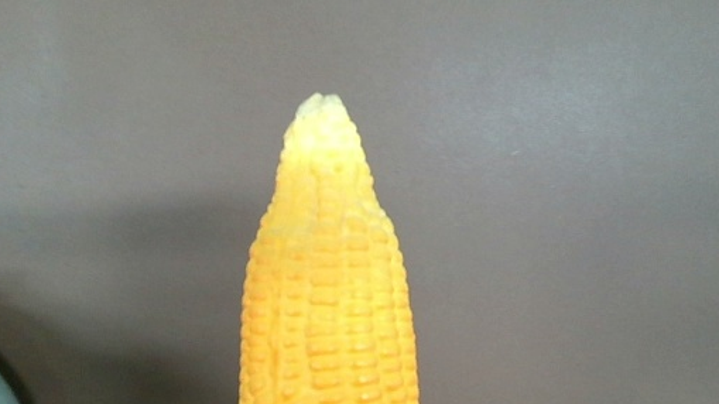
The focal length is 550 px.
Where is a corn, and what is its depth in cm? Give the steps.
Pixel: (329, 384)
Endpoints: (242, 353), (414, 350)
Size in pixels = sqrt((414 - 242)^2 + (353 - 350)^2) = 172 px
Actual size ≈ 3.9 cm
Depth = focal length * actual size / size in pixels = 550 * 3.9 / 172 = 12.5 cm
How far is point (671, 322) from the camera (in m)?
0.388
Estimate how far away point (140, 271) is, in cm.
37.6
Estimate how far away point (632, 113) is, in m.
0.361
